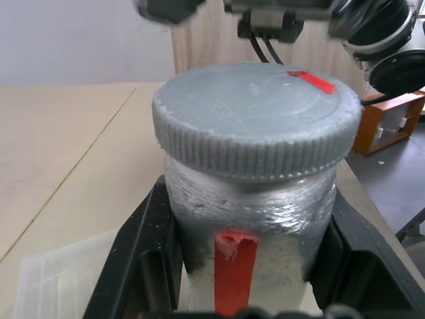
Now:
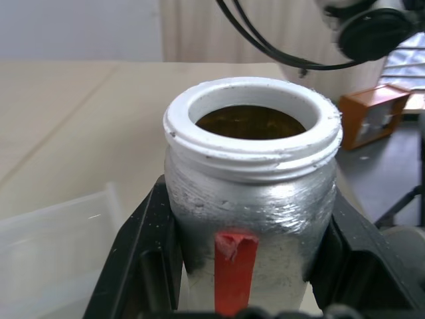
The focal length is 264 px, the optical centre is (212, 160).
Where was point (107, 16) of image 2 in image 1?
[123, 34]
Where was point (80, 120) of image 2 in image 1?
[105, 143]
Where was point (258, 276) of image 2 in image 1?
on the gripper
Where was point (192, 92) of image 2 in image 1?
moved
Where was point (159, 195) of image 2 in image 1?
on the gripper
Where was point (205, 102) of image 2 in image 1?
moved
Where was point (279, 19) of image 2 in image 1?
hidden
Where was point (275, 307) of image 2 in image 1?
on the gripper
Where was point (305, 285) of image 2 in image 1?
on the gripper
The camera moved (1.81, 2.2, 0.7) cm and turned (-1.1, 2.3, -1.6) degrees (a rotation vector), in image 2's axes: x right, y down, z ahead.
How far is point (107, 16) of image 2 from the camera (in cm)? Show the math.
Match in image 1: (123, 34)
Lens distortion: small
Without the rotation = (123, 34) rotated by (1.1, -2.3, 1.6) degrees = (114, 23)
Parallax in x = 114 − 107 = 7 px, too small to triangulate
Depth ≈ 85.2 cm
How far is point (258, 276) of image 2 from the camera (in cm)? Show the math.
Match in image 1: it moves with the camera, so can't triangulate
Depth ≈ 6.5 cm
